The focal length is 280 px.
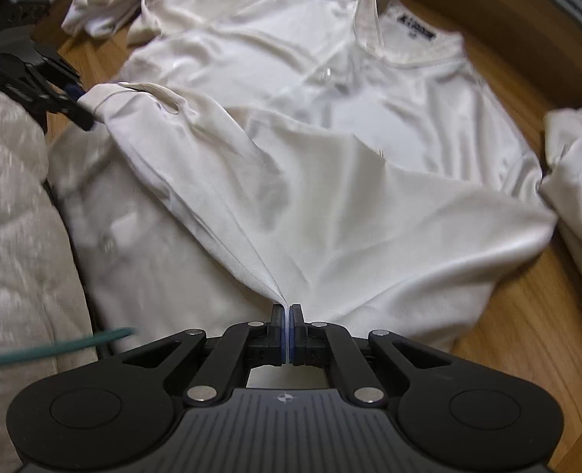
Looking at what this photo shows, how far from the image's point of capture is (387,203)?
17.4 cm

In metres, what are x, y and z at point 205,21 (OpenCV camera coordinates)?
(-0.112, -0.280, 0.279)

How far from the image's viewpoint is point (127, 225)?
0.722 ft

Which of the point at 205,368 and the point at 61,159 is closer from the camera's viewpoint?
the point at 205,368

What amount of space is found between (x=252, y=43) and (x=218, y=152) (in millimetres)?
185

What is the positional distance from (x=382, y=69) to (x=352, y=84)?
4.2 cm

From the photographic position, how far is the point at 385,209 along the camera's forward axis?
0.17 m

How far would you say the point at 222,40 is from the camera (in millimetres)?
270

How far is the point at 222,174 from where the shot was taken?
179 mm

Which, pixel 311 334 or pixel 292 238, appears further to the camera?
pixel 292 238

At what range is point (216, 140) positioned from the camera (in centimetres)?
18.3

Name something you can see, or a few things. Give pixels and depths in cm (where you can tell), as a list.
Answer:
- fuzzy white cloth (19, 215)
- green cable (65, 345)
- cream satin button-up shirt (389, 101): 23.7 cm

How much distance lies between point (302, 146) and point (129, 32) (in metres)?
0.42

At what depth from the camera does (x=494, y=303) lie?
185 millimetres

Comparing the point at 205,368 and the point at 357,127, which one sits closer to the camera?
the point at 205,368

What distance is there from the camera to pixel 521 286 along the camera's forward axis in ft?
0.60

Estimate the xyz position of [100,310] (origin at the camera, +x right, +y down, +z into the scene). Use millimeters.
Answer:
(-176, 66, 212)

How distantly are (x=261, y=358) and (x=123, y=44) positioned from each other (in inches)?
19.78
